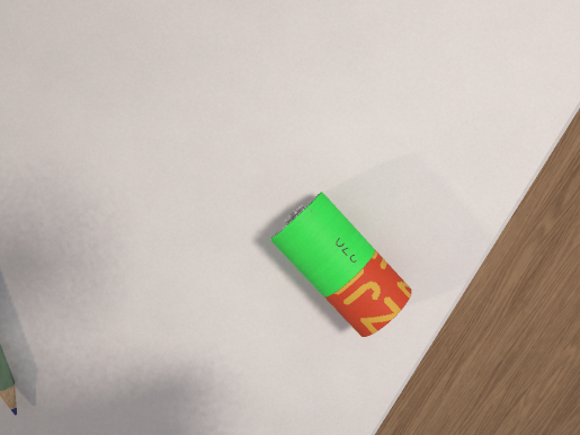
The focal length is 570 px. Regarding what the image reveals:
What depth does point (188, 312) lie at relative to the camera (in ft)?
0.780

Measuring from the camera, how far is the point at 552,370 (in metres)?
1.041

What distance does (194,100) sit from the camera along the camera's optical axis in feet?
0.722

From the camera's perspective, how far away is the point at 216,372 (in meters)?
0.241

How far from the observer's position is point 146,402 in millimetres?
249

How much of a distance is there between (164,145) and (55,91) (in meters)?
0.046

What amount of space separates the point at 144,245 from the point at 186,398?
0.069 meters

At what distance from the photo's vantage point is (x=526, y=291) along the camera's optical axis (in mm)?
1021

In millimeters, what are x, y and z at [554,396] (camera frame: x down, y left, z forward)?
(345, -510, 1050)

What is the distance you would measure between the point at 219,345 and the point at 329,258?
72 mm

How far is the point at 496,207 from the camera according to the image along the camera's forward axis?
0.209 metres

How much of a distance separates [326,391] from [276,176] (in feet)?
0.301

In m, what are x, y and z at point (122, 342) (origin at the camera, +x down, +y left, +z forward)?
(0.053, 0.071, 0.245)

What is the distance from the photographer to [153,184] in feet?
0.752
